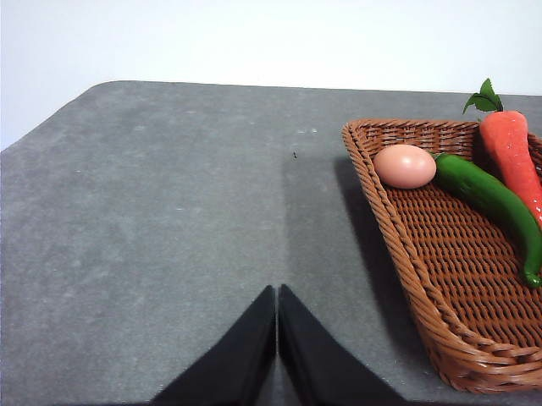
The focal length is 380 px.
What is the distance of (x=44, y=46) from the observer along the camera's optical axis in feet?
2.282

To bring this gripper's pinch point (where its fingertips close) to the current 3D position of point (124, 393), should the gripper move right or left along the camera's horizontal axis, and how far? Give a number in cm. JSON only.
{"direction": "left", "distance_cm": 9.2}

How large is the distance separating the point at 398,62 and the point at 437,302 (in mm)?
615

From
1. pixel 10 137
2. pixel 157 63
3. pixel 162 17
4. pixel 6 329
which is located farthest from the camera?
pixel 10 137

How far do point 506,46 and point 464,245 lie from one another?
1.797ft

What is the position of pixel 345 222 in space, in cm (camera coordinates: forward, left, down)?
(37.9, -6.7, 1.8)

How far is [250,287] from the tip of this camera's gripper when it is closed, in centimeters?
18.4

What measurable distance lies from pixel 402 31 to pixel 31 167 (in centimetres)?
62.1

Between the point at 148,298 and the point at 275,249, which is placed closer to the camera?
the point at 148,298

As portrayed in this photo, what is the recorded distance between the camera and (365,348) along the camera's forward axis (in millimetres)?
258

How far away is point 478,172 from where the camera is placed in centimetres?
37.6

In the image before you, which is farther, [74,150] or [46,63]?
[46,63]

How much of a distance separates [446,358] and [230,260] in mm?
184

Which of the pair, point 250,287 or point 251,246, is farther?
point 251,246

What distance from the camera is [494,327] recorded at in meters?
0.260

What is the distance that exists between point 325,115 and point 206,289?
0.409 metres

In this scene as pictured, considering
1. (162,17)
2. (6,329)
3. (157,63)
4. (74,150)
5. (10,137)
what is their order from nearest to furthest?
(6,329) → (74,150) → (162,17) → (157,63) → (10,137)

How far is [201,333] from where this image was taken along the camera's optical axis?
0.871ft

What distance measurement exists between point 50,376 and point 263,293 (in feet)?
0.656

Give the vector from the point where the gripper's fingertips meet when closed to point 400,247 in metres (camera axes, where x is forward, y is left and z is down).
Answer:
(0.123, -0.078, -0.002)

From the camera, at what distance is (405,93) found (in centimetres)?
72.8

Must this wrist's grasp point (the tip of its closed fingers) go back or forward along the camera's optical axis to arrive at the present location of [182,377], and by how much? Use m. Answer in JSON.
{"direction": "back", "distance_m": 0.050}

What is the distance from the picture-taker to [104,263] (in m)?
0.322

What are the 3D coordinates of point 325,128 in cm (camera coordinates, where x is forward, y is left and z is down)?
(57.9, -7.2, -11.4)

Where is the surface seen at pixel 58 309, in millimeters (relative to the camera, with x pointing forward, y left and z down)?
(280, 159, 77)

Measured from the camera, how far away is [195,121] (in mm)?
591

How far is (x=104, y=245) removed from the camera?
0.341 m
